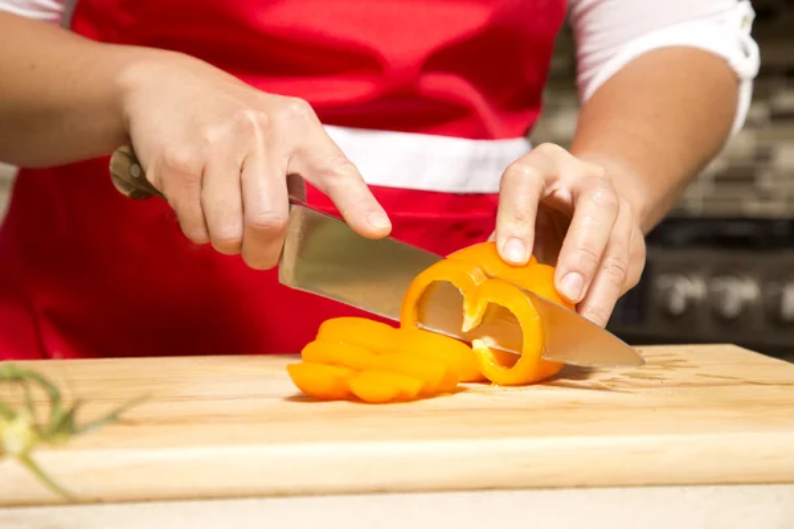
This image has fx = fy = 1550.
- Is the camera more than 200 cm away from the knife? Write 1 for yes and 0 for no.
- 0
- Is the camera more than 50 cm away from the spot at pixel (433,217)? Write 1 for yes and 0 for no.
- 1
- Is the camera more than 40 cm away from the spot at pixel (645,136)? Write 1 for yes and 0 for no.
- 1
